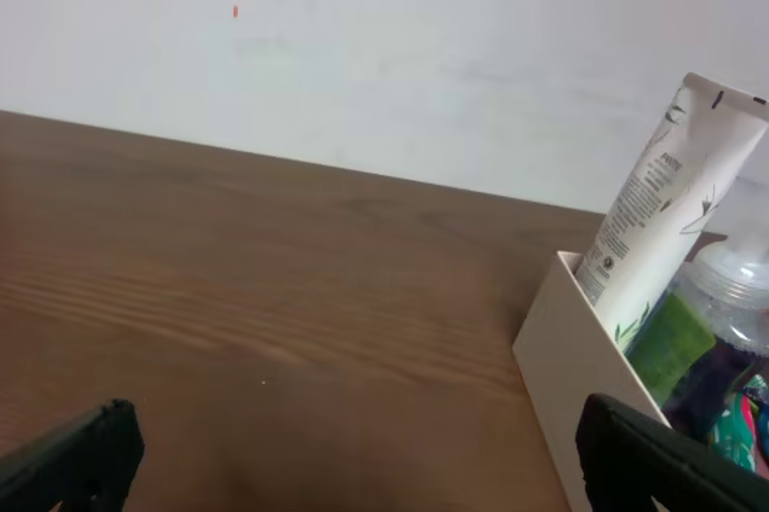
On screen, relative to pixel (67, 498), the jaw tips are higher.
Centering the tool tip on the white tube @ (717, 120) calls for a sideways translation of 178 millimeters to the right.
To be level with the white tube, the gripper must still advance 157 millimeters.
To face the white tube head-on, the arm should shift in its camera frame up.
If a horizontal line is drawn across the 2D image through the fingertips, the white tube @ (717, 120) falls above it.
